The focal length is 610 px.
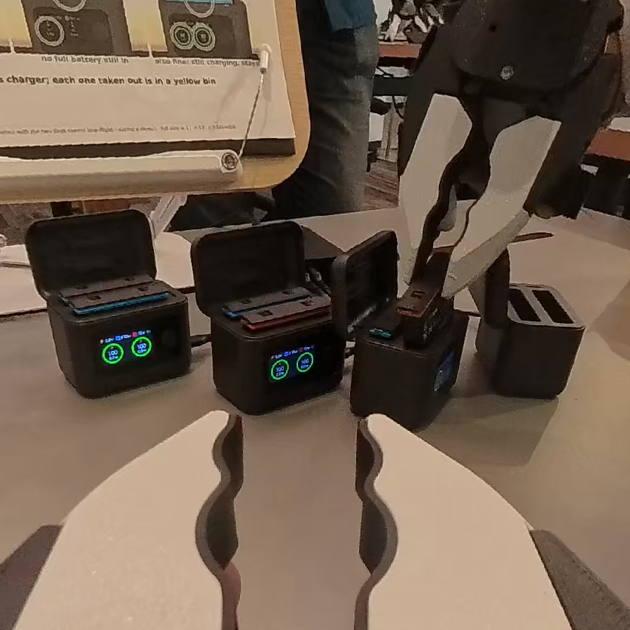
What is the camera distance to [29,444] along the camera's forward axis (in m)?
0.32

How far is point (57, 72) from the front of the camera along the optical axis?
0.44 meters

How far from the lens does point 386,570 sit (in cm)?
8.0

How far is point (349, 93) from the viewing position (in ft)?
3.74

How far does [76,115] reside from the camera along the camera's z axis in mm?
441
